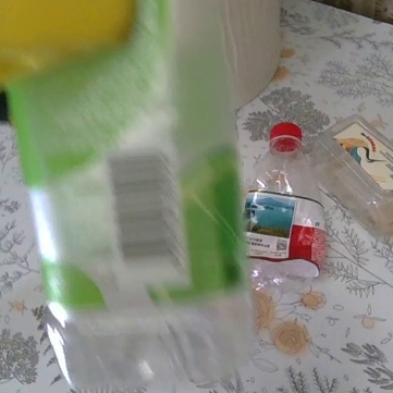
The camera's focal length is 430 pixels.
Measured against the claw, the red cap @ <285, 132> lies right.
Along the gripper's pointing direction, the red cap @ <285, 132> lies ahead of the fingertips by 0.341 m.
